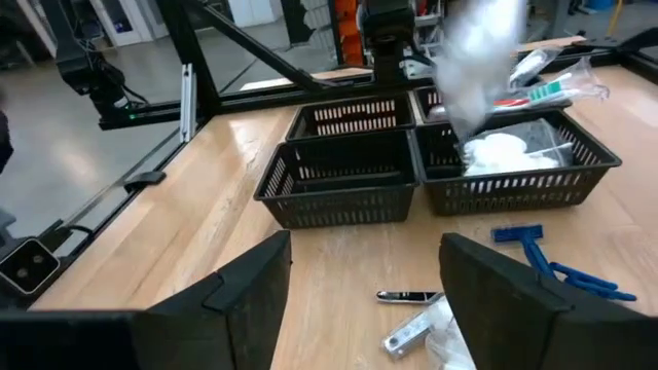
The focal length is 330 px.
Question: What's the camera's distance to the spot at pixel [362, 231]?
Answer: approx. 32.8 cm

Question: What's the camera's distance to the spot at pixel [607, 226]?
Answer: approx. 27.7 cm

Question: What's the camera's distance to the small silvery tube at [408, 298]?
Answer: approx. 25.6 cm

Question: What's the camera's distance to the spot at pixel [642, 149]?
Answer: approx. 34.8 cm

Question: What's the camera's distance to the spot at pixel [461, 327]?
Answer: approx. 8.9 cm

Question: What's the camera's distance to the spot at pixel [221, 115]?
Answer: approx. 67.8 cm

